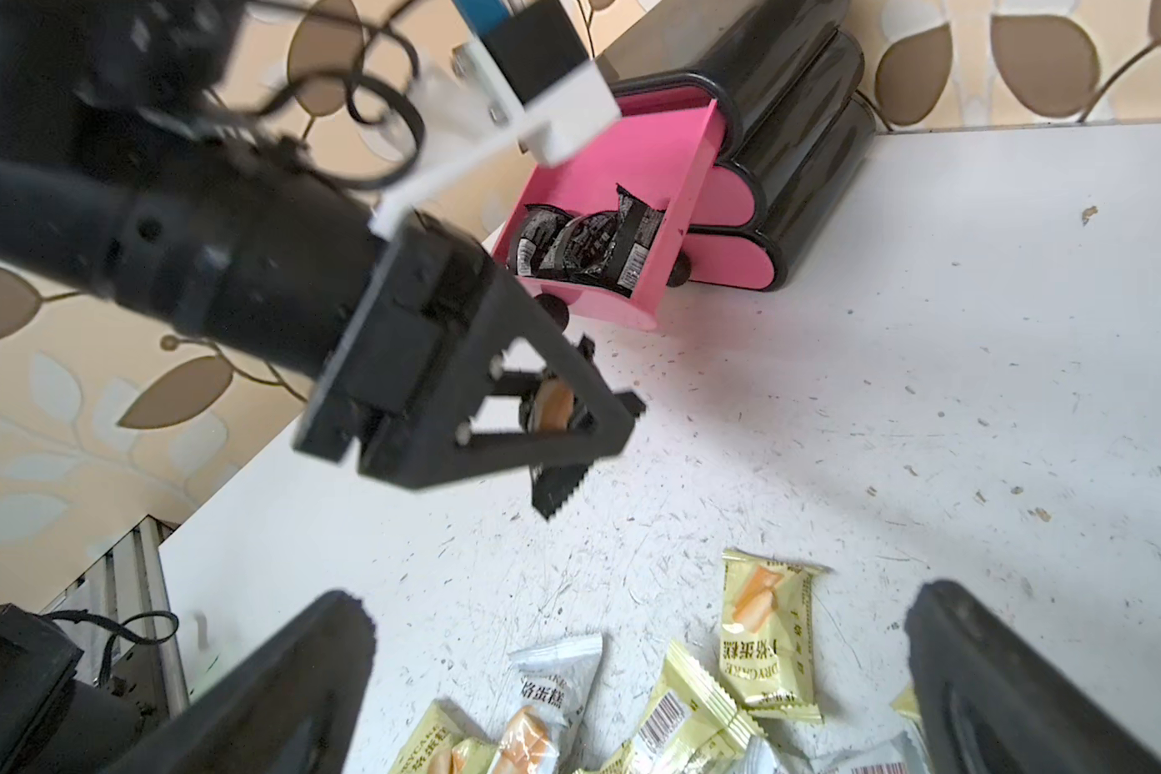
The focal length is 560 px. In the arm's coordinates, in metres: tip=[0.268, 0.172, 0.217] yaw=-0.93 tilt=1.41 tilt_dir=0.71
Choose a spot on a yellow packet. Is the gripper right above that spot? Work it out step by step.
Yellow packet: at (768, 654)
Where the gripper would land: below the picture
Error right in the picture ~ -0.014 m
Error up in the picture ~ 0.075 m
Picture right, in the arm's axes = (cos(yaw), sin(yaw)) = (cos(-0.93), sin(-0.93)) = (0.598, -0.802)
Picture up, in the arm's axes = (-sin(yaw), cos(yaw)) = (0.802, 0.598)
Move = error right * picture right + error up * picture up = -0.014 * (0.598, -0.802) + 0.075 * (0.802, 0.598) = (0.052, 0.056) m
Target = tip + move = (0.268, 0.172) + (0.052, 0.056) = (0.320, 0.228) m
Length of the move = sqrt(0.052**2 + 0.056**2) = 0.076 m
Lined up (within 0.02 m)? 0.076 >= 0.02, so no
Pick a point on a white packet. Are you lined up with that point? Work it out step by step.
White packet: at (557, 667)
Where the gripper would land: below the picture
Error right in the picture ~ -0.137 m
Error up in the picture ~ 0.096 m
Picture right, in the arm's axes = (cos(yaw), sin(yaw)) = (cos(-0.93), sin(-0.93)) = (0.598, -0.802)
Picture up, in the arm's axes = (-sin(yaw), cos(yaw)) = (0.802, 0.598)
Move = error right * picture right + error up * picture up = -0.137 * (0.598, -0.802) + 0.096 * (0.802, 0.598) = (-0.005, 0.167) m
Target = tip + move = (0.268, 0.172) + (-0.005, 0.167) = (0.263, 0.339) m
Length of the move = sqrt((-0.005)**2 + 0.167**2) = 0.167 m
Lined up (within 0.02 m)? 0.167 >= 0.02, so no
